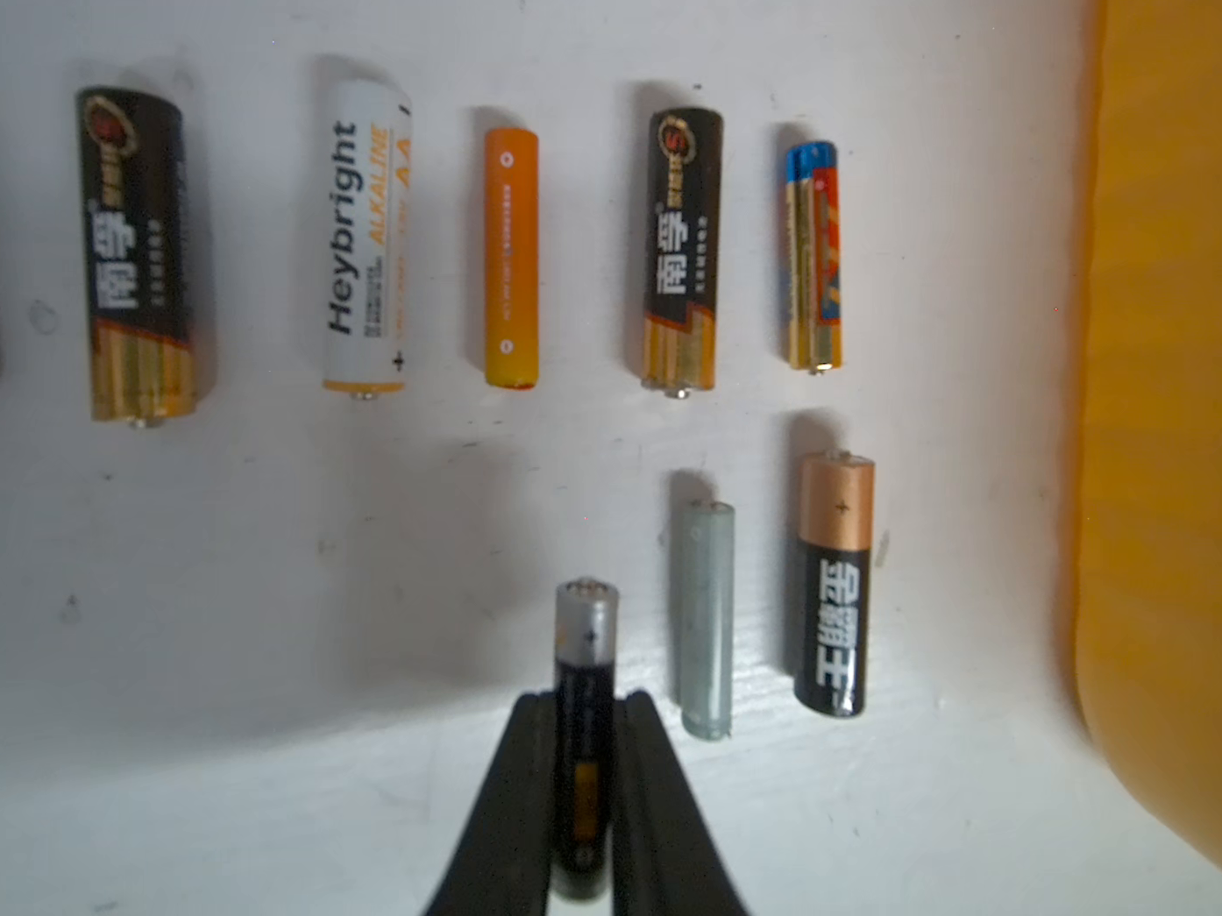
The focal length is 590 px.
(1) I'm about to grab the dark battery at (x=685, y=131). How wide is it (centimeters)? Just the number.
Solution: 1.3
